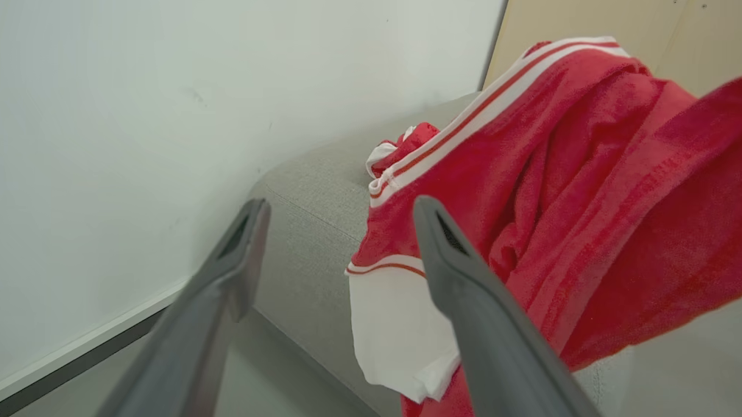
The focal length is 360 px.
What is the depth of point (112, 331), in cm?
58.9
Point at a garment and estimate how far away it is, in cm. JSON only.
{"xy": [584, 184], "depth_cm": 17.0}
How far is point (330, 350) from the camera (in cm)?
49.4
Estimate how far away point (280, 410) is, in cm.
58.3
